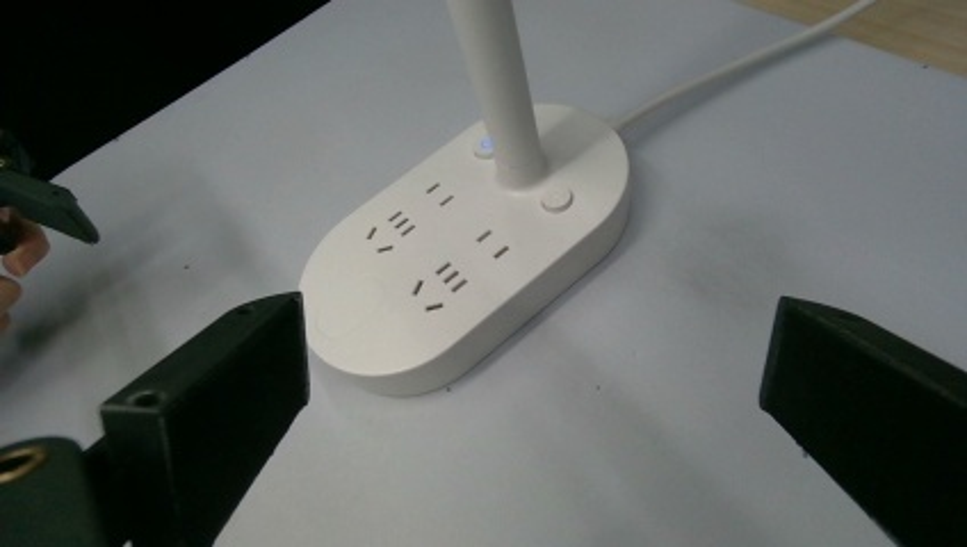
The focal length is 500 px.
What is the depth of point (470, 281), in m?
0.221
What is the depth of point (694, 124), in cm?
27.7
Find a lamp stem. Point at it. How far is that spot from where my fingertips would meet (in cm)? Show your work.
Where the fingertips would meet: at (522, 302), depth ≈ 11.2 cm
Lamp stem: at (502, 90), depth ≈ 19.2 cm
Ahead = object depth - fingertip depth = 19.2 - 11.2 = 8.0 cm
Right of the fingertips ≈ -0.1 cm
Down from the fingertips ≈ -7.8 cm
Total distance = √(ahead² + right² + down²) = √(8.0² + (-0.1)² + (-7.8)²) = 11.2 cm
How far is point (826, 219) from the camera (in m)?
0.227
